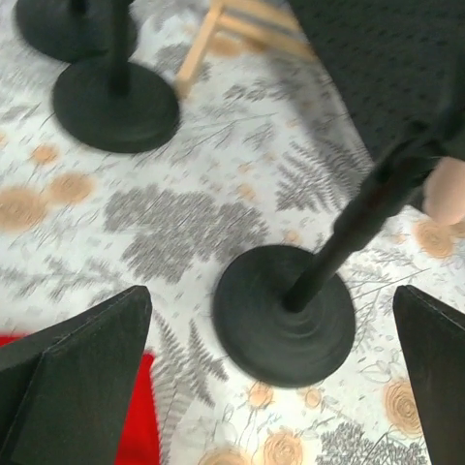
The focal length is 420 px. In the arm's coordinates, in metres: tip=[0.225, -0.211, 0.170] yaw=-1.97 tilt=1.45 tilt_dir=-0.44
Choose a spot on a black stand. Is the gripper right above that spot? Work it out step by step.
Black stand: at (114, 99)
Where the gripper would land: (201, 388)
Error right in the picture ≈ -0.101 m
Error up in the picture ≈ 0.230 m
Picture right, in the arm's axes = (cos(yaw), sin(yaw)) = (cos(-1.97), sin(-1.97)) = (-0.389, -0.921)
Picture up, in the arm's axes = (-sin(yaw), cos(yaw)) = (0.921, -0.389)
Move = error right * picture right + error up * picture up = -0.101 * (-0.389, -0.921) + 0.230 * (0.921, -0.389) = (0.251, 0.004) m
New position = tip + move = (0.225, -0.211) + (0.251, 0.004) = (0.476, -0.207) m
Distance to move = sqrt(0.251^2 + 0.004^2) = 0.251 m
Lined up (within 0.02 m)? 0.251 >= 0.02, so no
